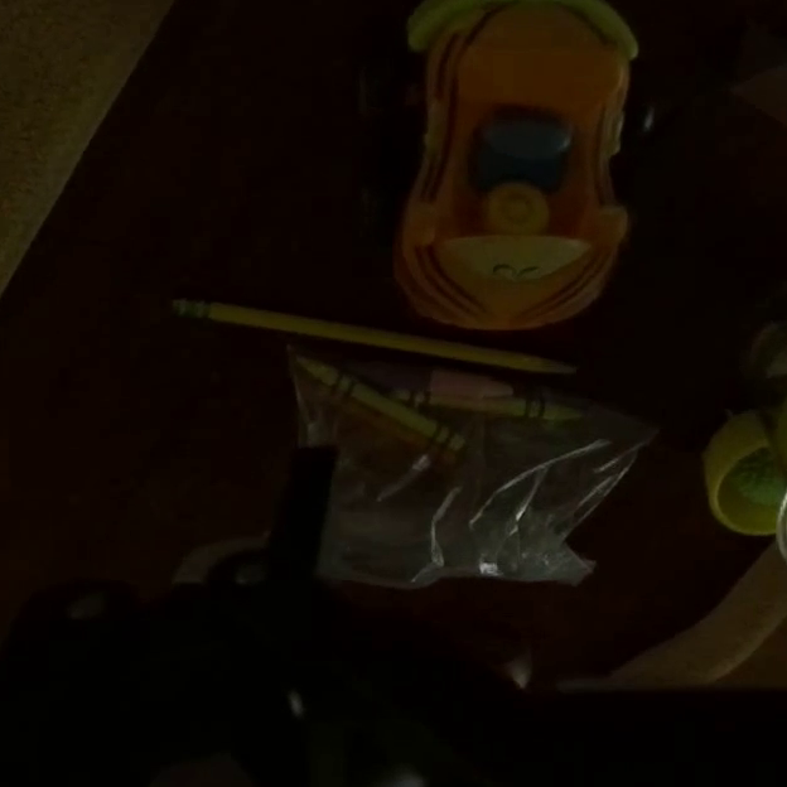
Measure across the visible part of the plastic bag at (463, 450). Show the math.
Physical span ≈ 8.8 cm
Edge pixels: (446, 577), (474, 374)
Span in the image = √((474 - 446)² + (577 - 374)²) = 205 px
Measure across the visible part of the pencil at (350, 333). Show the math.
Physical span ≈ 16.9 cm
Edge pixels: (172, 305), (573, 370)
Span in the image = √((573 - 172)² + (370 - 305)²) = 406 px
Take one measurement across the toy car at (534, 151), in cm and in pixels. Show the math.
Physical span ≈ 6.0 cm
Edge pixels: (423, 146), (612, 156)
Span in the image = √((612 - 423)² + (156 - 146)²) = 189 px
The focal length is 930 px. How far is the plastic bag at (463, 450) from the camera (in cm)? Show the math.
Distance = focal length · physical span / span in the image = 930 · 8.8 / 205 = 39.9 cm
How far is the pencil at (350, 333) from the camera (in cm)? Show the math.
Distance = focal length · physical span / span in the image = 930 · 16.9 / 406 = 38.7 cm
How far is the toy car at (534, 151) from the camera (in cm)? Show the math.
Distance = focal length · physical span / span in the image = 930 · 6.0 / 189 = 29.5 cm
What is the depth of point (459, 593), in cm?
47.0
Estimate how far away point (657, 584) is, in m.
0.474
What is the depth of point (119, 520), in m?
0.442
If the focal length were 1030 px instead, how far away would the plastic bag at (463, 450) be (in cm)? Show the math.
Distance = focal length · physical span / span in the image = 1030 · 8.8 / 205 = 44.2 cm
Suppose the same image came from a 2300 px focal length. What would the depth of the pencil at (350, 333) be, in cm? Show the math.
Distance = focal length · physical span / span in the image = 2300 · 16.9 / 406 = 95.7 cm
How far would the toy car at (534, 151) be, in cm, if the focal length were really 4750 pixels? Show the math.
Distance = focal length · physical span / span in the image = 4750 · 6.0 / 189 = 150.8 cm
